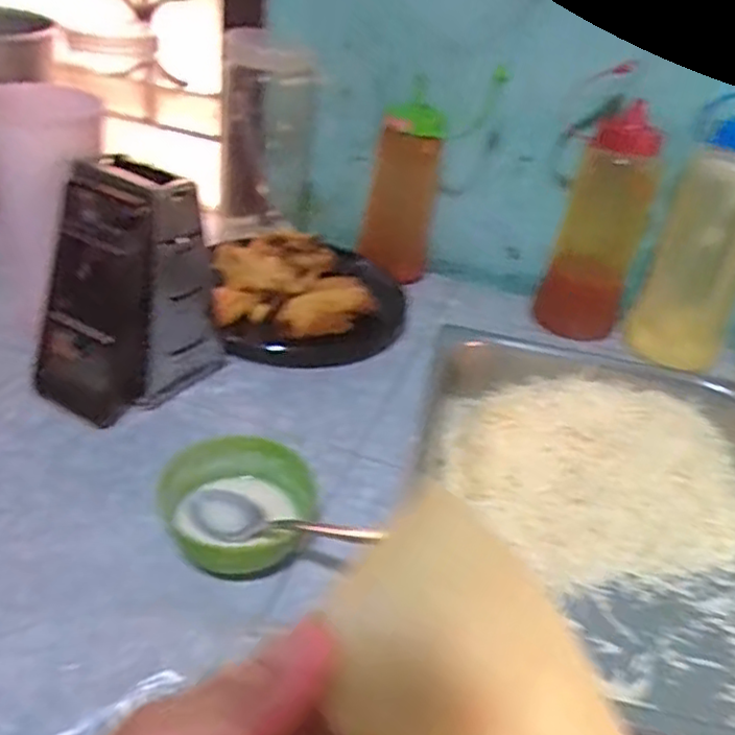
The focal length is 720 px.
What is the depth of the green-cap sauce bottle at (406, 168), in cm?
74.3
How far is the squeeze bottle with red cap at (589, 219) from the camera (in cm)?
70.9
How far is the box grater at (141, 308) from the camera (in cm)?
54.2
